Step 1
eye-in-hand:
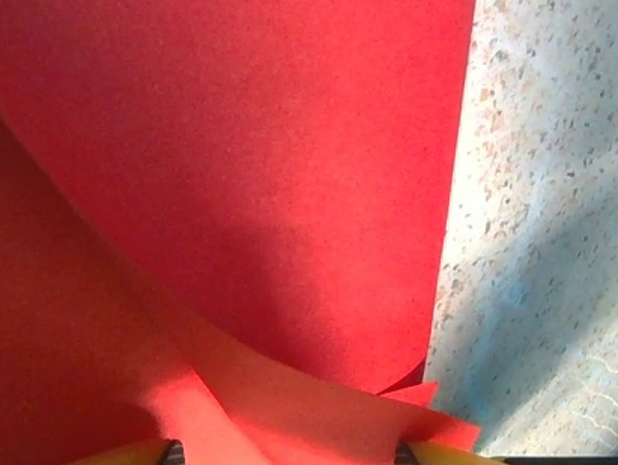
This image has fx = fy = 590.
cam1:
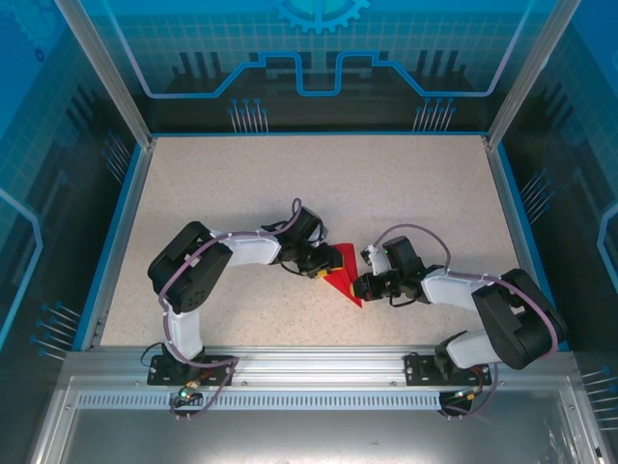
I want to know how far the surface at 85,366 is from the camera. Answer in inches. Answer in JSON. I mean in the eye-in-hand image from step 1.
{"estimate_in": 3.0}
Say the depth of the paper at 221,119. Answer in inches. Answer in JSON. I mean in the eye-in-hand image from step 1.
{"estimate_in": 3.1}
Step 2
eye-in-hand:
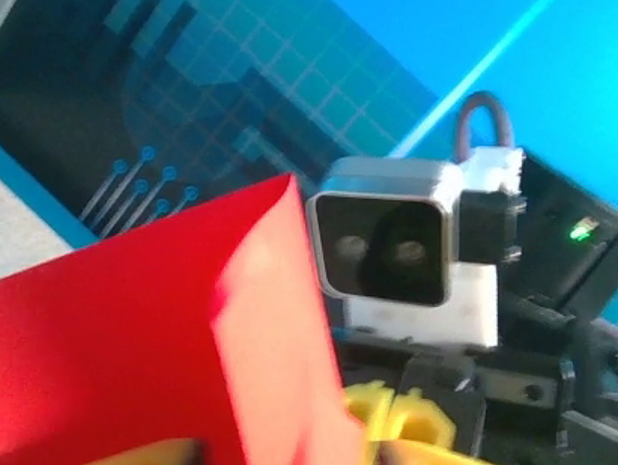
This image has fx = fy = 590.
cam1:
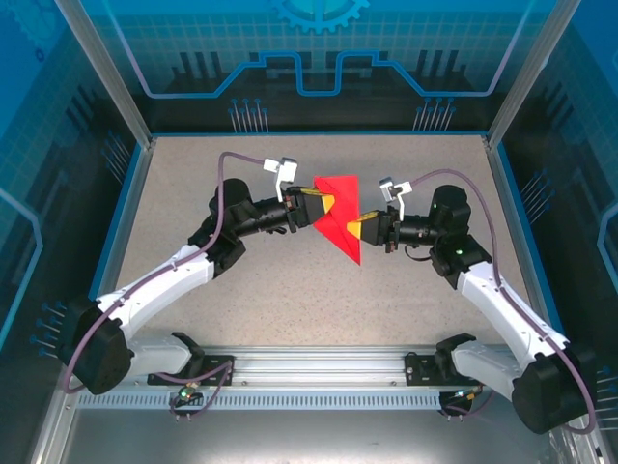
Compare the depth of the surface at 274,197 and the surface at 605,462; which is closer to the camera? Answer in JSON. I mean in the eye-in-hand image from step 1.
{"estimate": "surface at 274,197"}
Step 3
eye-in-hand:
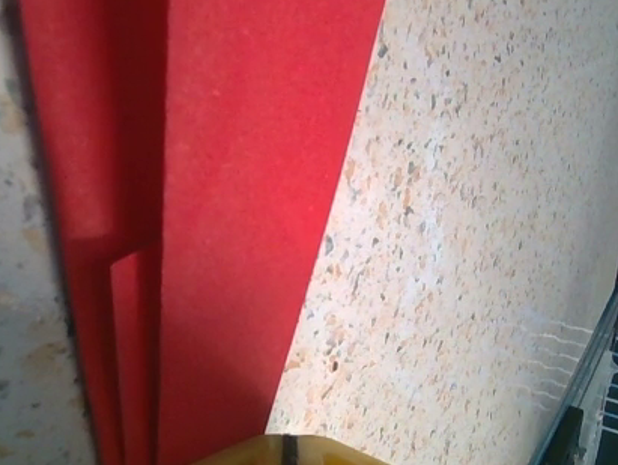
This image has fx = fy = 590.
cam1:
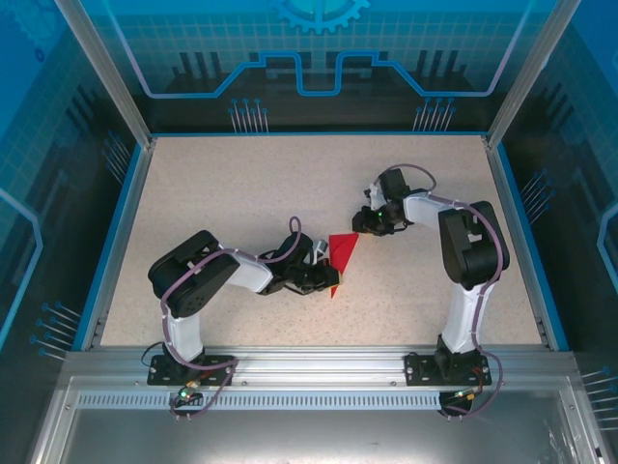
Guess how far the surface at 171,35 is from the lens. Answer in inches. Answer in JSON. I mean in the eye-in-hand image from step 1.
{"estimate_in": 2.7}
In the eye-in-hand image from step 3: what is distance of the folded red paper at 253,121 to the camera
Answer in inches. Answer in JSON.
{"estimate_in": 3.0}
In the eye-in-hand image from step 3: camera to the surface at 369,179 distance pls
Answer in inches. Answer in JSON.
{"estimate_in": 4.4}
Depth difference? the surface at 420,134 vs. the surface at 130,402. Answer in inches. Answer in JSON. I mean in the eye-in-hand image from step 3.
{"estimate_in": 2.3}
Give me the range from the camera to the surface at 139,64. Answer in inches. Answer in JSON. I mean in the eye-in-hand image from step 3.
{"estimate_in": 2.4}
